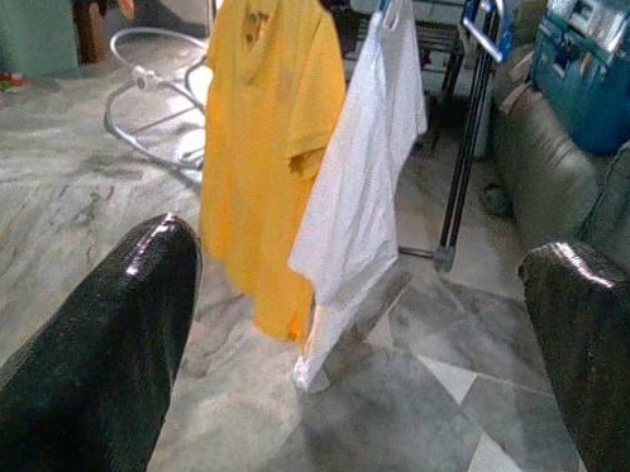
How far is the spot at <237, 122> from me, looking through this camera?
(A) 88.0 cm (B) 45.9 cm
A
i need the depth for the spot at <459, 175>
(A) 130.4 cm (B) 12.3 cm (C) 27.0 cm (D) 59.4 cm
A
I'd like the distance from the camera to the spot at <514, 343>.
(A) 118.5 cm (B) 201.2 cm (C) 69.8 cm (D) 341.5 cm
A
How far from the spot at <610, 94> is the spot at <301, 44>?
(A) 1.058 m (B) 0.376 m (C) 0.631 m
C
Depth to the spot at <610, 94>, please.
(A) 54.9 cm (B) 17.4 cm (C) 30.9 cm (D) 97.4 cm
D
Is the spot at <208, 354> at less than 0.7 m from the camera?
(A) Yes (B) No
B
